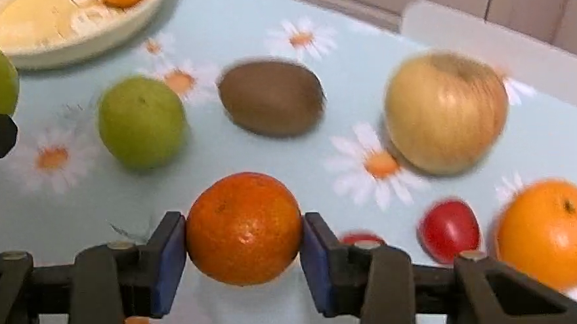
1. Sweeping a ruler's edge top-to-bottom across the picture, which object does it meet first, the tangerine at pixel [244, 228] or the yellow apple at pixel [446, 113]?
the yellow apple
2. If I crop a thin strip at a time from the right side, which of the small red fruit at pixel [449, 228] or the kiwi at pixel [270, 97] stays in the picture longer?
the kiwi
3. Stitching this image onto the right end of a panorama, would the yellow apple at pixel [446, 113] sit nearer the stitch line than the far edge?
no
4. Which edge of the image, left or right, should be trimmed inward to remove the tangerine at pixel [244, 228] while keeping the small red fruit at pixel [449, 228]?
left
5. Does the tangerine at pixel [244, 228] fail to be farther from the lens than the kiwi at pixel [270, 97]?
yes
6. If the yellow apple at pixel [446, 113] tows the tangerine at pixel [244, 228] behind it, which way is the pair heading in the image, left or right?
right
